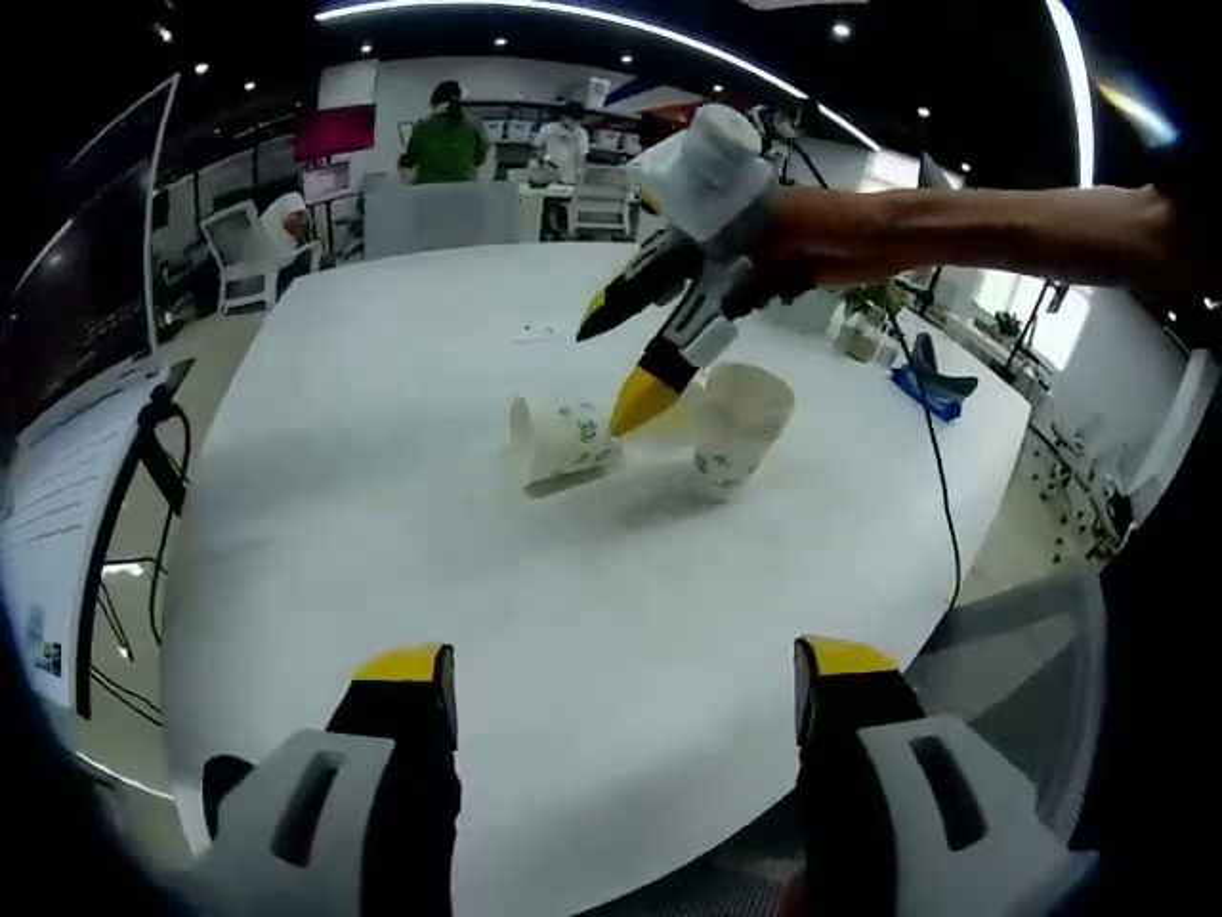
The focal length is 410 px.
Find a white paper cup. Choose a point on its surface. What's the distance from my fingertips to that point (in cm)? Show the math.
Where the fingertips would meet: at (612, 615), depth ~ 12.4 cm
White paper cup: at (558, 440), depth ~ 31.0 cm
Forward = object depth - fingertip depth = 31.0 - 12.4 = 18.6 cm
Right of the fingertips ~ -4.6 cm
Down from the fingertips ~ -6.5 cm
Distance = sqrt(forward**2 + right**2 + down**2) = sqrt(18.6**2 + (-4.6)**2 + (-6.5)**2) = 20.2 cm
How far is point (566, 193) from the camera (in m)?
2.565
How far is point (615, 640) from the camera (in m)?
0.254
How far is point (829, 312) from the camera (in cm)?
78.1
